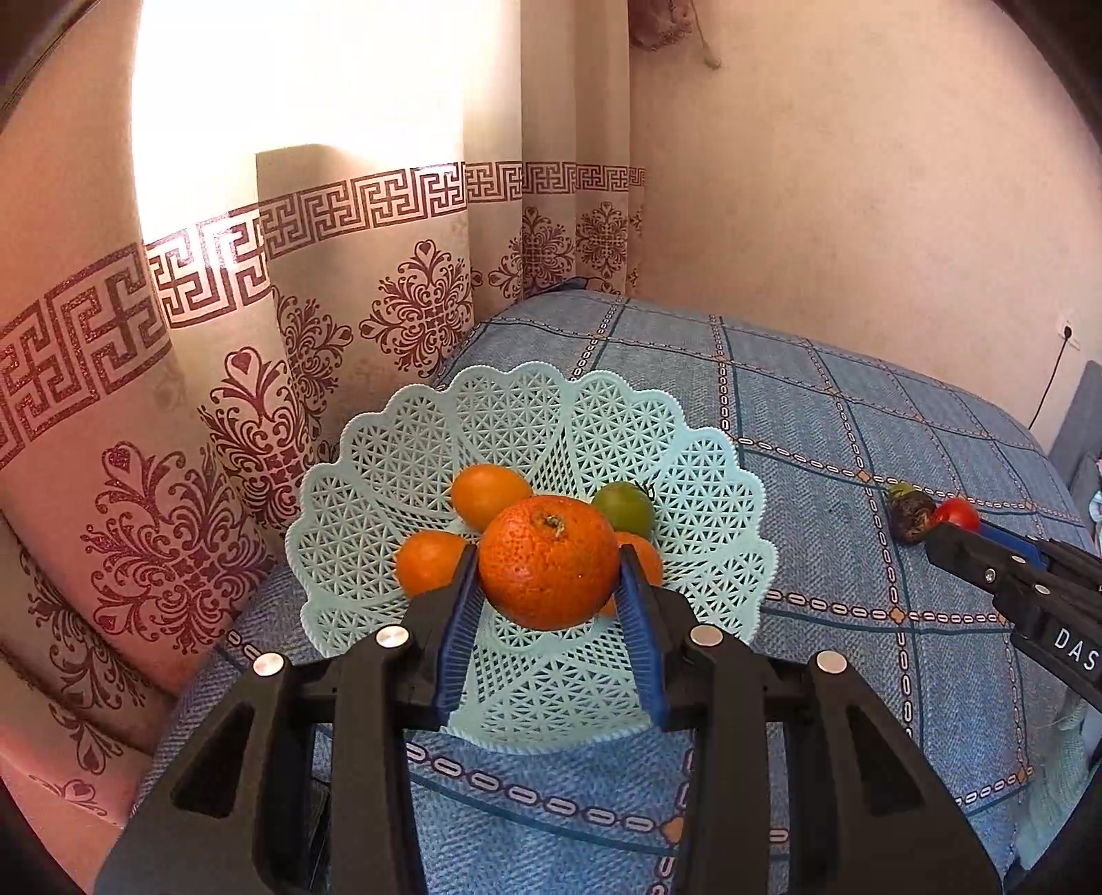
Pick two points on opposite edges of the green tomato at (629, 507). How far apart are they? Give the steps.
Actual size ≈ 3.2 cm
Edge pixels: (592, 499), (654, 513)
Size in pixels = sqrt((654 - 592)^2 + (513 - 499)^2) = 64 px
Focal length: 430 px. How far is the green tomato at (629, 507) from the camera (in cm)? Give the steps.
Depth = focal length * actual size / size in pixels = 430 * 3.2 / 64 = 21.5 cm
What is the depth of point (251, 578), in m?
0.183
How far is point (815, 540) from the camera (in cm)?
22.4
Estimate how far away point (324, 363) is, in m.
0.349
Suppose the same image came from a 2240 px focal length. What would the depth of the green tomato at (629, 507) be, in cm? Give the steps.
Depth = focal length * actual size / size in pixels = 2240 * 3.2 / 64 = 112.0 cm
